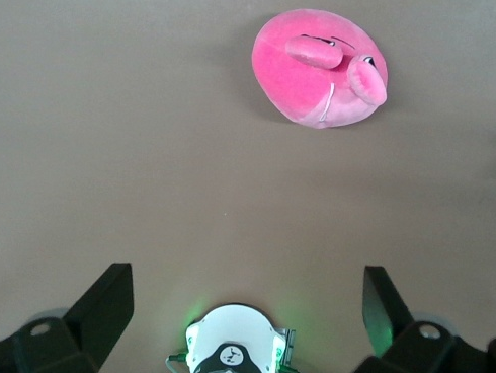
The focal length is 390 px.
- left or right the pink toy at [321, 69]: right
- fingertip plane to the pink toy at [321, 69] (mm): 304
